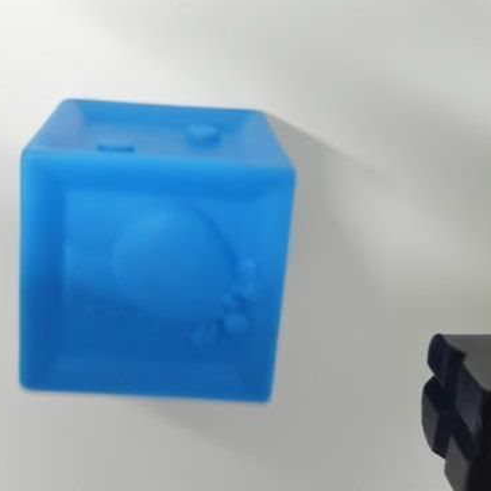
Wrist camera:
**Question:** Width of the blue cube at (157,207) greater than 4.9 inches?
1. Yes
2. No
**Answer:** 2

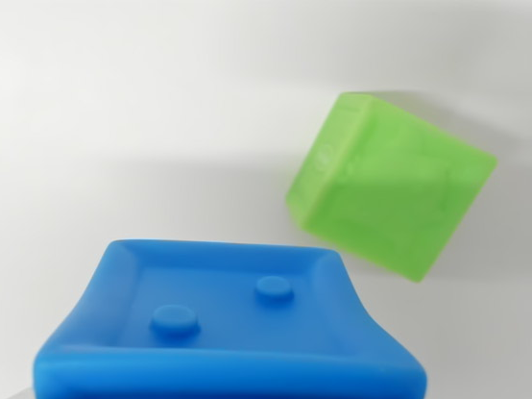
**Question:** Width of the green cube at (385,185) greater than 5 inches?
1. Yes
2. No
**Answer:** 2

